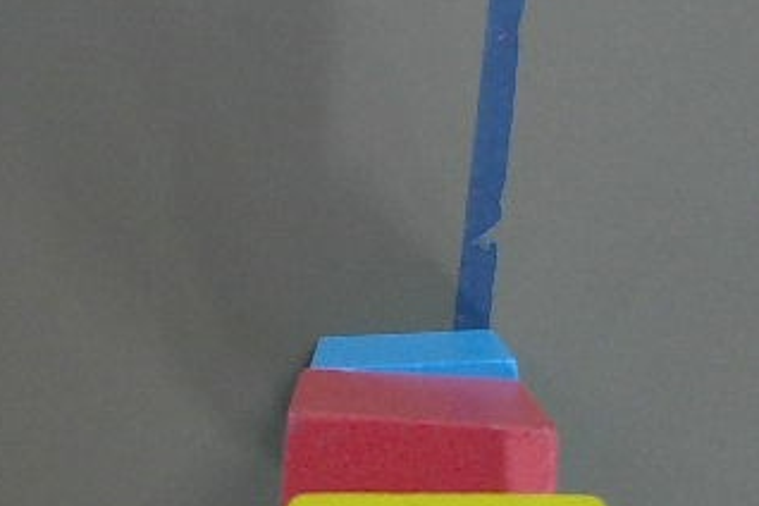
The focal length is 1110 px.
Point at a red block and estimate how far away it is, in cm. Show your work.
Location: (361, 428)
Edges: (287, 437), (557, 437)
Span in the image = 557 - 287 = 270 px
Actual span ≈ 5.1 cm
Distance from the camera = focal length · actual span / span in the image = 1110 · 5.1 / 270 = 21.0 cm
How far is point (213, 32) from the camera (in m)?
0.309
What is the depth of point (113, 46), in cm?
30.9
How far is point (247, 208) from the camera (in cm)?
30.7
